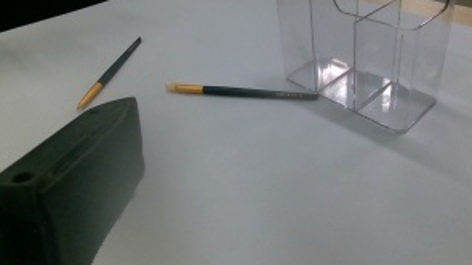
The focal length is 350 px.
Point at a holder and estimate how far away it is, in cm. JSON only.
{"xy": [368, 42], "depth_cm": 23.4}
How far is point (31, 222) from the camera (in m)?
0.055
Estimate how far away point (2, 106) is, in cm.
34.5
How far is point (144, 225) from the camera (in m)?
0.212
